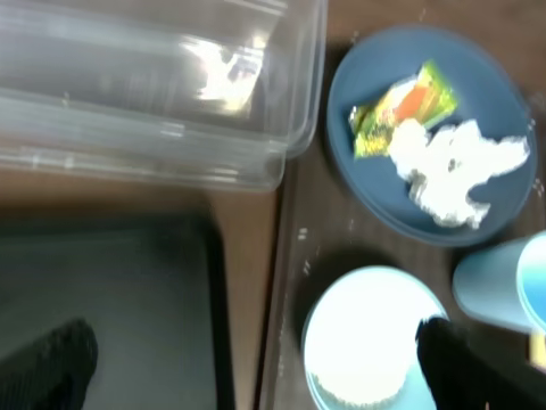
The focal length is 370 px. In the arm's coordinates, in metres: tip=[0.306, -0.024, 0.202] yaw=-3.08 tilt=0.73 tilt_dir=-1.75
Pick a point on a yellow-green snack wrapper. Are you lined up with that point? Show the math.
Yellow-green snack wrapper: at (419, 98)
Where the gripper would land if it went straight down: (197, 309)
Offset right in the picture ≈ 0.204 m
Offset up in the picture ≈ 0.200 m
Picture right, in the arm's axes = (cos(yaw), sin(yaw)) = (cos(-3.08), sin(-3.08)) = (-0.998, -0.062)
Picture up, in the arm's axes = (-sin(yaw), cos(yaw)) = (0.062, -0.998)
Move = offset right × picture right + offset up × picture up = 0.204 × (-0.998, -0.062) + 0.200 × (0.062, -0.998) = (-0.191, -0.212) m
New position = tip + move = (0.306, -0.024) + (-0.191, -0.212) = (0.115, -0.236) m
Distance to move = √((-0.191)² + (-0.212)²) = 0.285 m
Lined up (within 0.02 m)? 0.285 ≥ 0.02, so no
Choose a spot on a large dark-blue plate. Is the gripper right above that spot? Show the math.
Large dark-blue plate: at (386, 58)
Where the gripper would land if it went straight down: (197, 309)
Offset right in the picture ≈ 0.165 m
Offset up in the picture ≈ 0.231 m
Picture right, in the arm's axes = (cos(yaw), sin(yaw)) = (cos(-3.08), sin(-3.08)) = (-0.998, -0.062)
Picture up, in the arm's axes = (-sin(yaw), cos(yaw)) = (0.062, -0.998)
Move = offset right × picture right + offset up × picture up = 0.165 × (-0.998, -0.062) + 0.231 × (0.062, -0.998) = (-0.150, -0.241) m
New position = tip + move = (0.306, -0.024) + (-0.150, -0.241) = (0.156, -0.265) m
Distance to move = √((-0.150)² + (-0.241)²) = 0.284 m
Lined up (within 0.02 m)? 0.284 ≥ 0.02, so no
